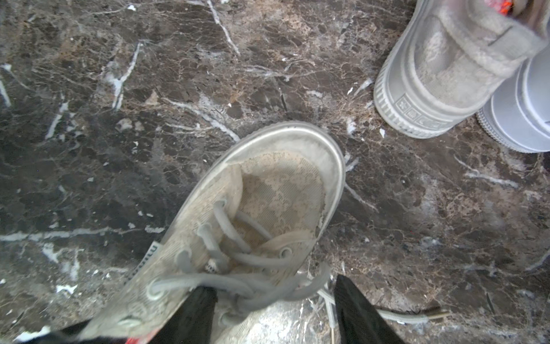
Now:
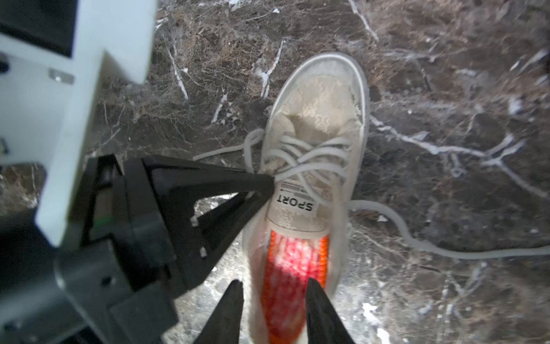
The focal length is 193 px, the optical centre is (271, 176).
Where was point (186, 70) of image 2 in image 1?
[8, 67]
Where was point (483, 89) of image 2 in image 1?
[328, 110]
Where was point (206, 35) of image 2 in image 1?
[39, 24]
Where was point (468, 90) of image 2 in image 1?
[316, 110]
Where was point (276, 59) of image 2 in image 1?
[132, 64]
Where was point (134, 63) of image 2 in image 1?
moved
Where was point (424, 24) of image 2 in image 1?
[280, 44]
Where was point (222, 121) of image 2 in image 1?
[60, 137]
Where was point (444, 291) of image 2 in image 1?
[300, 310]
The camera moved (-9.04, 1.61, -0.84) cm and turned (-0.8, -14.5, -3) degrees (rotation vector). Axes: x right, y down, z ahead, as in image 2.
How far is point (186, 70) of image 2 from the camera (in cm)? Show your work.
In image 1: (8, 67)
Lens distortion: small, but non-square pixels can throw off triangulation
Estimated depth ≈ 27.1 cm
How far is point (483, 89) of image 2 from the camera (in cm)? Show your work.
In image 1: (328, 110)
Lens distortion: small
Corrected for the turn = (328, 110) rotated by (0.8, 14.5, 3) degrees = (391, 104)
Shift in x = 391 - 483 = -92 px
Pixels from centre = 391 - 271 = 120 px
Depth = (focal length × move right - pixels from centre × move ahead) / shift = (193 × (-9.04) - 120 × (-0.84)) / (-92) = (-1744.72 - (-100.8)) / (-92) = -1643.92 / (-92) = 17.9 cm
